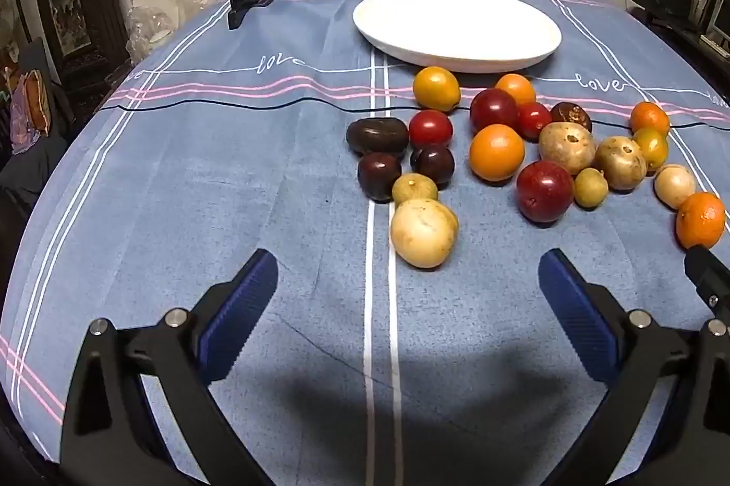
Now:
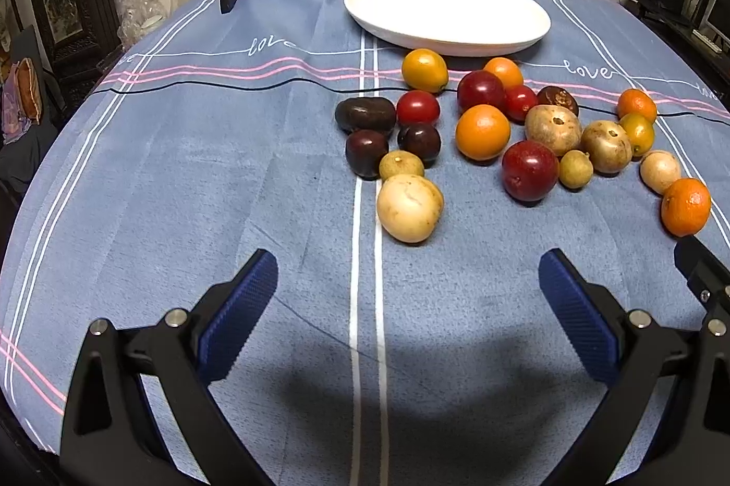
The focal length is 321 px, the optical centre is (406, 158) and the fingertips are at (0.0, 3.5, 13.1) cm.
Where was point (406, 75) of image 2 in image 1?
[418, 93]
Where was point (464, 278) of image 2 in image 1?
[479, 303]
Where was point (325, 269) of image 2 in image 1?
[338, 295]
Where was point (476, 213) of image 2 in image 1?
[491, 235]
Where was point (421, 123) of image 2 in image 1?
[434, 144]
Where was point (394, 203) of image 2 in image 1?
[409, 229]
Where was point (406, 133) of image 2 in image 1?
[420, 155]
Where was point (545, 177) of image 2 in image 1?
[560, 198]
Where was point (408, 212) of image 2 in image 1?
[422, 238]
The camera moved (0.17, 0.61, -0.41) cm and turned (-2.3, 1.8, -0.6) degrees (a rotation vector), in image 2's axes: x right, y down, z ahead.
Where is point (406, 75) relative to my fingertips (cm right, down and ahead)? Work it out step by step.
Match in image 1: (418, 93)
Lens distortion: small
Corrected for the turn = (418, 93) rotated by (2.3, -1.8, 0.6) degrees = (409, 80)
Shift in y = 80 - 75 = 5 px, too small to triangulate
Estimated depth: about 26.7 cm
Right of the camera: about 0.1 cm
Down from the camera: about -7.1 cm
Offset = (right, down, depth) - fingertips = (0.1, -7.1, 26.7) - (0.0, 3.5, 13.1) = (0.1, -10.6, 13.6) cm
Between the fingers? no
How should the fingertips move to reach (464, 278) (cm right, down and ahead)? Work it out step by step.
Match in image 1: (479, 303)
Lens distortion: too large to triangulate
Estimated depth: about 16.4 cm
Right of the camera: about 3.2 cm
Down from the camera: about 6.5 cm
Offset = (right, down, depth) - fingertips = (3.2, 6.5, 16.4) - (0.0, 3.5, 13.1) = (3.2, 3.0, 3.3) cm
Between the fingers? no
